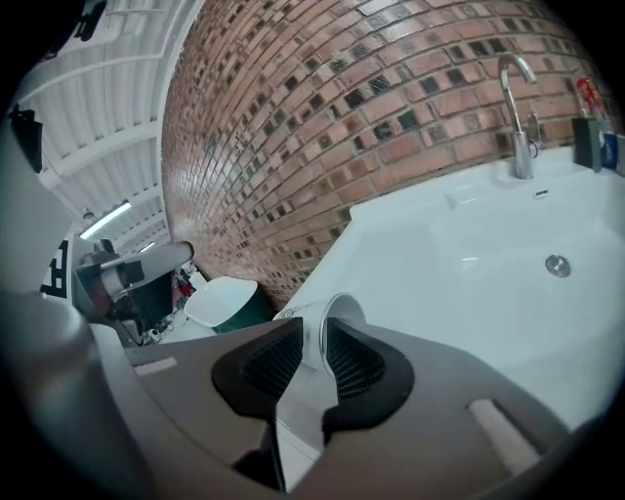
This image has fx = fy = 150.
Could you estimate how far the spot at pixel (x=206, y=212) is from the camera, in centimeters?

112.7 cm.

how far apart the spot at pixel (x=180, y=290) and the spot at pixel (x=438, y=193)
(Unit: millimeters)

4260 mm.

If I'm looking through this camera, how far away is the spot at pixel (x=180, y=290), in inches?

102.6 in.

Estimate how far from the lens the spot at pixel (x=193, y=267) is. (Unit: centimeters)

271.5 cm.

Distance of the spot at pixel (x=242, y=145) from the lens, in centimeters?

55.9 cm.

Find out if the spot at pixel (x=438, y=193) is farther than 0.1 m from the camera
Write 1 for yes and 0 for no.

1

